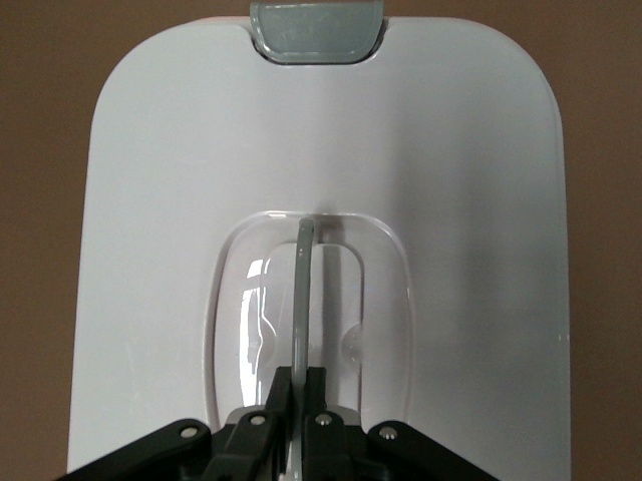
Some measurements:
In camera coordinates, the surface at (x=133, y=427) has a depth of 17.5 centimetres.
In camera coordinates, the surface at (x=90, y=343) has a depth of 18.1 centimetres.
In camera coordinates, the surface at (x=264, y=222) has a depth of 18.8 centimetres.
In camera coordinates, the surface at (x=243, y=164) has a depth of 19.1 centimetres.
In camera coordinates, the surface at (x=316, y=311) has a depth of 18.0 centimetres.
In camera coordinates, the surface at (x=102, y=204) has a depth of 19.0 centimetres.
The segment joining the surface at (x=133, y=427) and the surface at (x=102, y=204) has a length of 10.6 centimetres.
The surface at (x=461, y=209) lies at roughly 17.9 centimetres from the camera.
